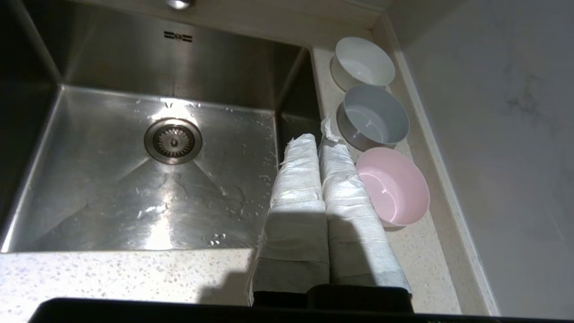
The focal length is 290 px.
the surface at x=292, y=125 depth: 25.7 in
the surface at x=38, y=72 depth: 21.6 in
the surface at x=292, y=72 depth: 25.3 in
